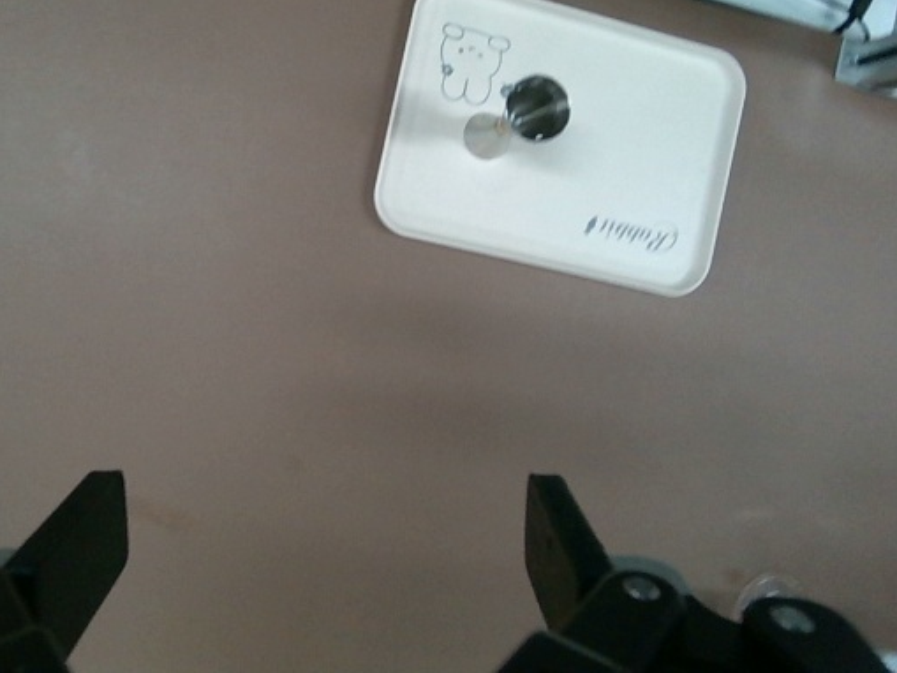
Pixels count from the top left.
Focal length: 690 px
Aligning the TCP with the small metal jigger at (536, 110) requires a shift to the right.
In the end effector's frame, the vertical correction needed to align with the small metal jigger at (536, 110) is 5 in up.
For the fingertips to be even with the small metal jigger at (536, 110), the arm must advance 13 in.
